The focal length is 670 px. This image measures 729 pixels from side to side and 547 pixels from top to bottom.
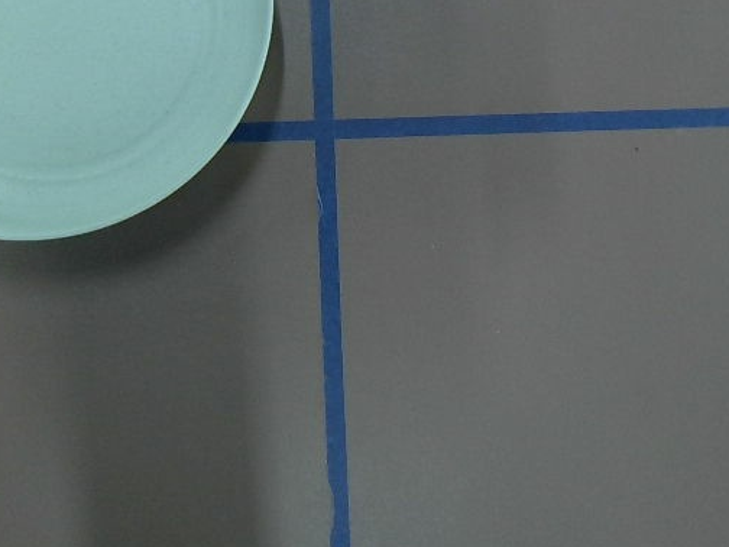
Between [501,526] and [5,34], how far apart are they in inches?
14.08

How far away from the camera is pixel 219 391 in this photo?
35.0 cm

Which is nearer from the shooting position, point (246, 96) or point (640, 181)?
point (246, 96)

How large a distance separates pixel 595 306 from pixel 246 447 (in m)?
0.199

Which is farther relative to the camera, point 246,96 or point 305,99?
point 305,99

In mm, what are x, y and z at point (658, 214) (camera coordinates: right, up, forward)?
(159, 32, 353)

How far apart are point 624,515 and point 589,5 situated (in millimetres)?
276

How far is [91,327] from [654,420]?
0.300m

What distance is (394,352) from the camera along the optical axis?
0.352 metres

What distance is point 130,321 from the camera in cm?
34.8

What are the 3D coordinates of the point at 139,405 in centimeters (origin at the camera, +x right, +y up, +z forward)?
(-11.5, -6.8, 34.9)

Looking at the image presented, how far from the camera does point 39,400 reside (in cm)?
34.8

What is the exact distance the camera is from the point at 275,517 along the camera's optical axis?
35.2cm

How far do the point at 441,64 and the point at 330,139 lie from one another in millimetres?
71

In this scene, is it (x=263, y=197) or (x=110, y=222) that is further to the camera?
(x=263, y=197)

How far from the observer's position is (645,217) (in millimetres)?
353

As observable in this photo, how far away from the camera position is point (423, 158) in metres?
0.351

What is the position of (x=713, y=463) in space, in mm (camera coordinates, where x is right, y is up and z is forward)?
(190, -104, 356)

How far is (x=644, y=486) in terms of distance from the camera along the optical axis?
0.356 metres

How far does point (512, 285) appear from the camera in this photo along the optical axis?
352mm
